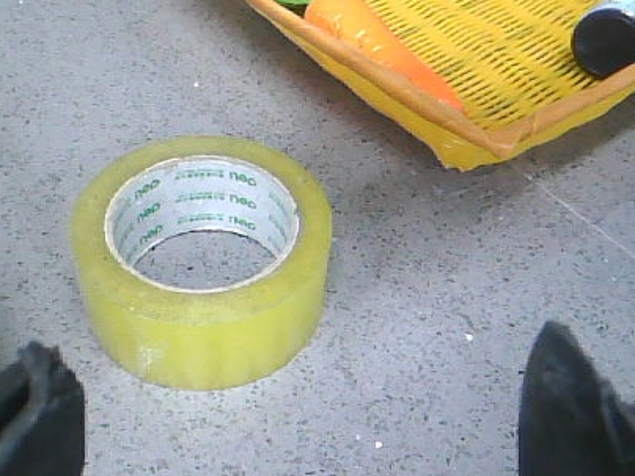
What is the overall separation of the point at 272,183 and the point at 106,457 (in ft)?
0.447

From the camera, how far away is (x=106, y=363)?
0.334 m

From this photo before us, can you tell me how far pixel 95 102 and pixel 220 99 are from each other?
0.072 metres

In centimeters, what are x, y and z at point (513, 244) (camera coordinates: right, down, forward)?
(10.0, 0.3, 39.5)

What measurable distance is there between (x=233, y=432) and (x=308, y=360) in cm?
4.8

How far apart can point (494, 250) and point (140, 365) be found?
184 millimetres

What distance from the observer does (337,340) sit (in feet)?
1.145

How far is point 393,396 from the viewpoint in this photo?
1.085 ft

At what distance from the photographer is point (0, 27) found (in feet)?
1.616

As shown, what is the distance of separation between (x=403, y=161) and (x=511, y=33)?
0.148 m

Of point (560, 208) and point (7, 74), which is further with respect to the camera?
point (7, 74)

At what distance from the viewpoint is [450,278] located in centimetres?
37.7

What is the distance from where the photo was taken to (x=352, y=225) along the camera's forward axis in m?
0.398

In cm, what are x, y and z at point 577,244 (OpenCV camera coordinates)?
(13.4, 0.3, 39.8)

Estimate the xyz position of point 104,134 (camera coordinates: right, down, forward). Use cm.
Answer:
(-11.9, -5.8, 43.2)

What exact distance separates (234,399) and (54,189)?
6.19 inches

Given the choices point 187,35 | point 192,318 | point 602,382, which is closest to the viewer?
point 602,382

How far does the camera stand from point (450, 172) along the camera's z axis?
429 mm

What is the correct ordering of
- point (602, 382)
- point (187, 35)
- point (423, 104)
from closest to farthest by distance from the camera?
1. point (602, 382)
2. point (423, 104)
3. point (187, 35)

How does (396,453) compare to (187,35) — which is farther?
(187,35)

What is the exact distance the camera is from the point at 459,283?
1.231 ft

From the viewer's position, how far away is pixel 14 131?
0.427 metres

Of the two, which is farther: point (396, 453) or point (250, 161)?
point (250, 161)
